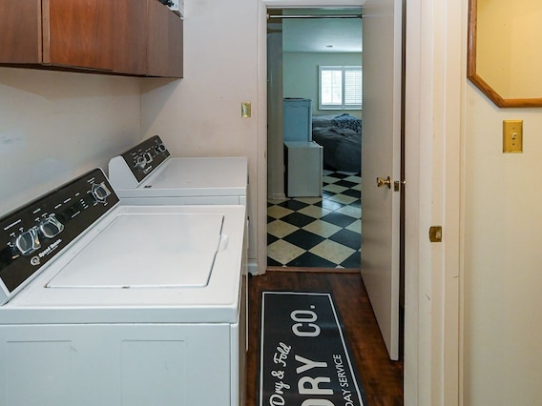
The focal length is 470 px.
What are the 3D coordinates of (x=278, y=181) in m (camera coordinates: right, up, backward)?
(0.08, 0.24, -5.30)

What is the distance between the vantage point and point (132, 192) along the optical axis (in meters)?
2.01

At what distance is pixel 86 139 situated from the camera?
197 centimetres

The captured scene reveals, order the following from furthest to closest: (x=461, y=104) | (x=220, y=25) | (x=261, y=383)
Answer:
(x=220, y=25) → (x=261, y=383) → (x=461, y=104)

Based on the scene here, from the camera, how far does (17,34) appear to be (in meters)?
1.11

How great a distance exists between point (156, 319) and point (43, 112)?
0.98m

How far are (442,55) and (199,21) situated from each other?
2046 millimetres

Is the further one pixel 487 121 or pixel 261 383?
pixel 261 383

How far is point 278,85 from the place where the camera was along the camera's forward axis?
484 cm

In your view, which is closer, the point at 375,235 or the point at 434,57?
the point at 434,57

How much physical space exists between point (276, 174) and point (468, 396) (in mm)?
3948

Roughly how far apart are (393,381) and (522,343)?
75 cm

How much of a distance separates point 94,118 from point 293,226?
101 inches

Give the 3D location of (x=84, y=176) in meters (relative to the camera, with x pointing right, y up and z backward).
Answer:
(-0.65, 0.09, -1.63)

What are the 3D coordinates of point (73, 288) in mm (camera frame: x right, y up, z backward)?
(-448, -194, -1073)

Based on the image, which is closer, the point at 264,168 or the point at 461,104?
the point at 461,104

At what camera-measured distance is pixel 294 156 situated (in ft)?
17.7

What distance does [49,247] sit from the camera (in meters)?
1.22

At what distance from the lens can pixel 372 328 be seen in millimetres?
2503

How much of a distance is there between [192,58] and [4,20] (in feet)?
6.49

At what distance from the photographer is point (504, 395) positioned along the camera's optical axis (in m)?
1.43

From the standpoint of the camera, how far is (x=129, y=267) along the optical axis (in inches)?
47.0

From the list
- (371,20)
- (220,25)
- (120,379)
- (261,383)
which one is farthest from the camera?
(220,25)
